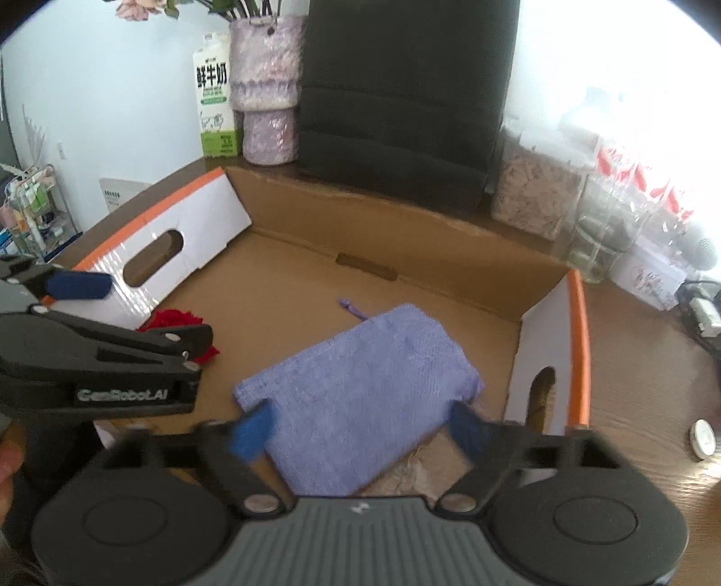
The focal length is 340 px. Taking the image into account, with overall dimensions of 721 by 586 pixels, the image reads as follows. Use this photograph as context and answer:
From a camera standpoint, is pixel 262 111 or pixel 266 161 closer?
pixel 262 111

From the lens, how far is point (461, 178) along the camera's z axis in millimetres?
359

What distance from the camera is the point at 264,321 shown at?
0.253m

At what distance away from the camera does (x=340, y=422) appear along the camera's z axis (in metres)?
0.194

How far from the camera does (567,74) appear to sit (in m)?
0.284

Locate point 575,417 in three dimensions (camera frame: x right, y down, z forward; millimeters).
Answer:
(103, 44, 133)

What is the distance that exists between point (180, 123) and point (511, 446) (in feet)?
2.796

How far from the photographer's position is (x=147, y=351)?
0.356 feet

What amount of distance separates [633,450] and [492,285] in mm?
186

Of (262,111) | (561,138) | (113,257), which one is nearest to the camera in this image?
(113,257)

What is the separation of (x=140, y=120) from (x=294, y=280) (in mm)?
806

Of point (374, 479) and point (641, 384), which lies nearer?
point (374, 479)

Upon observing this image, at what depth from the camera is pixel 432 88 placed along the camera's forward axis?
29.8 cm

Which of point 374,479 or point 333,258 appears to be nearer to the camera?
point 374,479

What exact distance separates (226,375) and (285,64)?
16.02 inches

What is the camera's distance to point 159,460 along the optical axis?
67 mm

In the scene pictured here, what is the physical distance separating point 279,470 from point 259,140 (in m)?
0.461

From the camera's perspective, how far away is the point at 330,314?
262mm

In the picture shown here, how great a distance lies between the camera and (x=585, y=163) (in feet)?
0.914

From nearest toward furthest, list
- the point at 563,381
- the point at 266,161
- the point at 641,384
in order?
1. the point at 563,381
2. the point at 641,384
3. the point at 266,161

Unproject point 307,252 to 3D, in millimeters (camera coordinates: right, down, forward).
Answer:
(-52, -70, 312)

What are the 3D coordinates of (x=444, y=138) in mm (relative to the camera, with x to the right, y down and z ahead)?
(95, -216, 334)

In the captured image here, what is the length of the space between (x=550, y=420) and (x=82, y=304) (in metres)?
0.315
